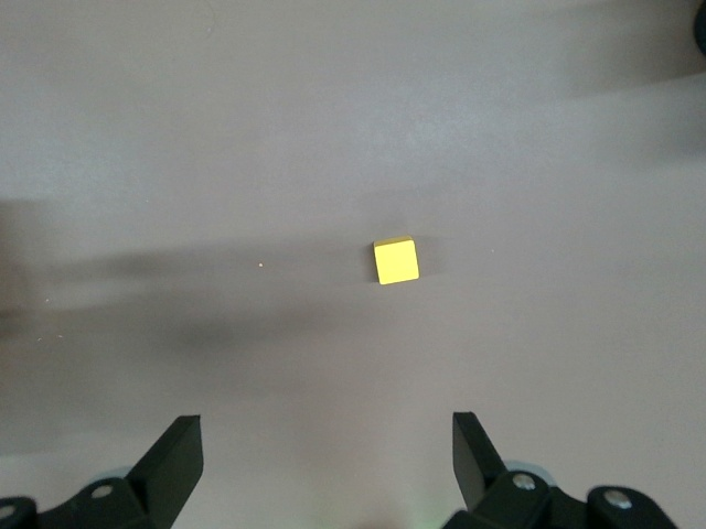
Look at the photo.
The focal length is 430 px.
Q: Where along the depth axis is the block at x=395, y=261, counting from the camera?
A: 53.1 cm
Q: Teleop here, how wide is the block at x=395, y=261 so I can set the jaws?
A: 5.3 cm
